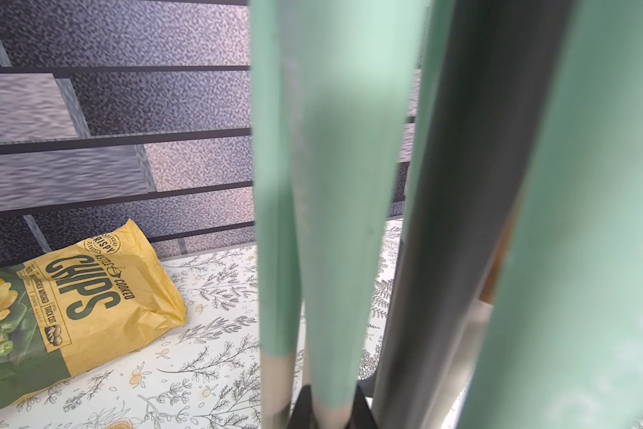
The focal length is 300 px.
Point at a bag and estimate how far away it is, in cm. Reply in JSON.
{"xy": [16, 328], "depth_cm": 32.1}
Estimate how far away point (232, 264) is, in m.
0.539
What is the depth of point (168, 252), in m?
0.576
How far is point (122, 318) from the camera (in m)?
0.374
